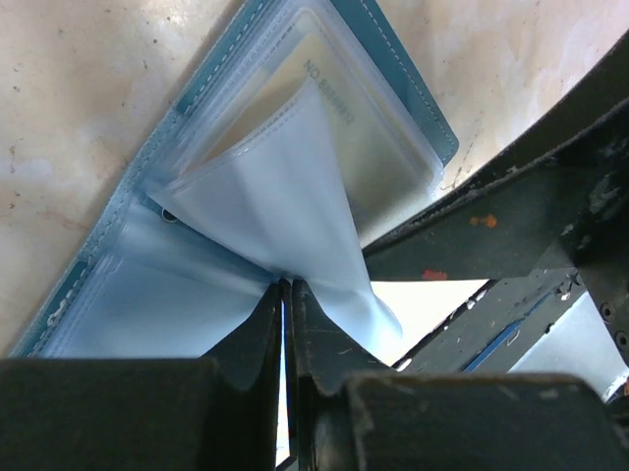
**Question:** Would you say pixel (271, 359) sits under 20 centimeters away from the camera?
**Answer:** Yes.

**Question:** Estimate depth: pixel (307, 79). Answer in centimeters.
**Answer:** Around 12.3 centimeters.

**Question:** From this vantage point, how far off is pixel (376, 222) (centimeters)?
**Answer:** Around 16.6 centimeters.

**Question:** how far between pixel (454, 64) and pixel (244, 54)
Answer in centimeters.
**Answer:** Around 8.9 centimeters.

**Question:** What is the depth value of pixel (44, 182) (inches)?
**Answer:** Around 3.7 inches.

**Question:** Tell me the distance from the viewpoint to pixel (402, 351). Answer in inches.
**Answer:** Around 9.4 inches.

